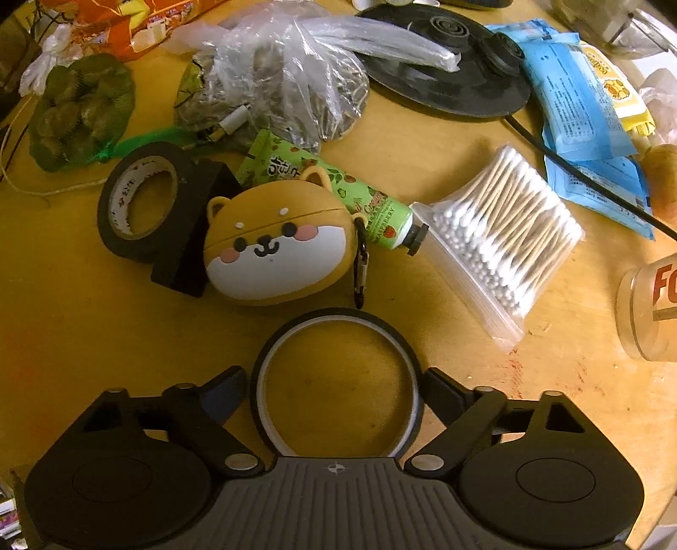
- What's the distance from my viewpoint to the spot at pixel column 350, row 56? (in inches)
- It's 6.0 inches away.
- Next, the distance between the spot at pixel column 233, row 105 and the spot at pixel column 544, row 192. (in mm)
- About 187 millimetres apart.
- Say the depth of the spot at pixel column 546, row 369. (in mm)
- Maybe 157 millimetres.
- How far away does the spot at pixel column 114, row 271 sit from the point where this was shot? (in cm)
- 16.4 centimetres from the camera.
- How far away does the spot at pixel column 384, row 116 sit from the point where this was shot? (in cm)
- The spot at pixel column 384, row 116 sits about 18.0 centimetres away.
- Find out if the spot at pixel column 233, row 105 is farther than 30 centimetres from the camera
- No.
